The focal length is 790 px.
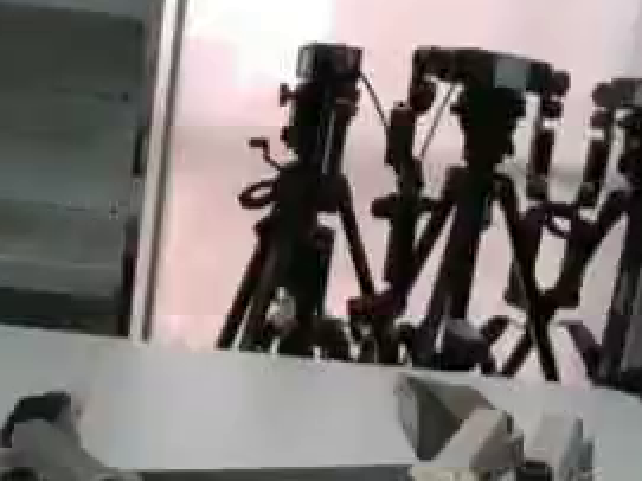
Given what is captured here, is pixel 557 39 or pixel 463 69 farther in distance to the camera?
pixel 557 39

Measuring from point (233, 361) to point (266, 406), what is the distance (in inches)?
3.03

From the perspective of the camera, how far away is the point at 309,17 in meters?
1.47

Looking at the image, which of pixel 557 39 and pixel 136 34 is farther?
pixel 557 39

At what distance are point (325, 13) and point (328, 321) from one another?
0.65 meters

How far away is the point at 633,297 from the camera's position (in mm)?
1284

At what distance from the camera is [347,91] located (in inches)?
40.59

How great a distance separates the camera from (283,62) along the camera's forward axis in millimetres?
1443

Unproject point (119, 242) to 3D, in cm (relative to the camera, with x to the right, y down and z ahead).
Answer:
(-30.5, 0.4, 115.8)

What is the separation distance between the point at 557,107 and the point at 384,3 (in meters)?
0.42

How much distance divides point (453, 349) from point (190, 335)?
49.3 centimetres

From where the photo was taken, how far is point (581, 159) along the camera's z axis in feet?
5.06

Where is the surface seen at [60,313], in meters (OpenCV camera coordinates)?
(-0.458, 0.129, 1.337)

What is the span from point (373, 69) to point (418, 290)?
19.50 inches

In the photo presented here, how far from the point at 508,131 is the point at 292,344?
1.536 ft

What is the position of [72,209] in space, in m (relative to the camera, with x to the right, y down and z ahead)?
(-0.436, -0.054, 1.333)

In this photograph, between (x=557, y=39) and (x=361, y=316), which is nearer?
(x=361, y=316)

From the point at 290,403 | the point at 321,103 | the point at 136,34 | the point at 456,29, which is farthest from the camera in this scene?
the point at 456,29

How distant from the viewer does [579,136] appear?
5.279ft

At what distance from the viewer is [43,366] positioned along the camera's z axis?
1.617 feet

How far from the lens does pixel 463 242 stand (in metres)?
1.24

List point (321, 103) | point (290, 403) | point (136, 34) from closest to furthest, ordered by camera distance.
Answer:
point (290, 403) → point (321, 103) → point (136, 34)

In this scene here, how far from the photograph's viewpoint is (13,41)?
1.27 m
